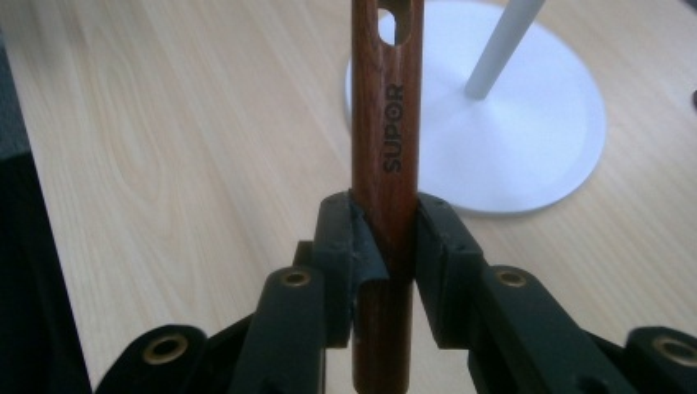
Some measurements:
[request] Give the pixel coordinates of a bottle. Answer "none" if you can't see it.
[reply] none
[request] Camera-to-pixel [594, 138] range in centimetres? Round it.
[reply] 28
[request] Give the depth of pixel [581, 289] relative to the camera. (Unit: centimetres) Round it.
[reply] 24
[request] Give the pixel coordinates of the handle. Answer "none" if you can't see it.
[reply] [387, 123]
